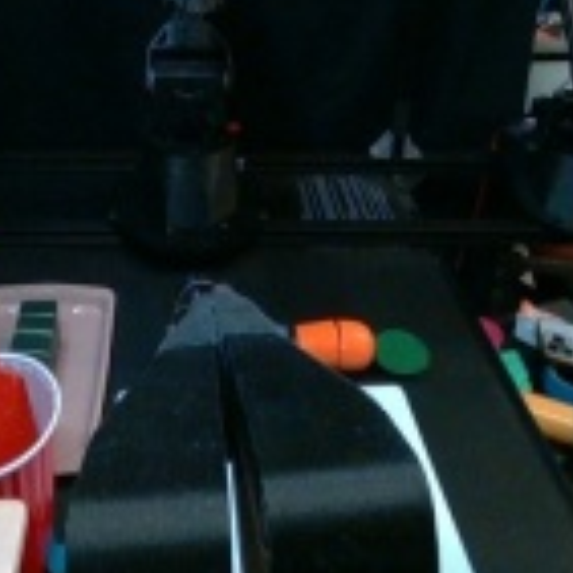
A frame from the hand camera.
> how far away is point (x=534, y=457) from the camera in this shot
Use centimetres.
Around 56.2 centimeters.
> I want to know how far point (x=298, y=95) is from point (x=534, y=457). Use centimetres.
Around 50.9 centimeters.
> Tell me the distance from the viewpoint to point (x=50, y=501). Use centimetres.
Around 42.8 centimeters.
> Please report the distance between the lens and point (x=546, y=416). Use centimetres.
Around 77.2 centimeters.
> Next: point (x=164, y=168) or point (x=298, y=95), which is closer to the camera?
Point (x=164, y=168).
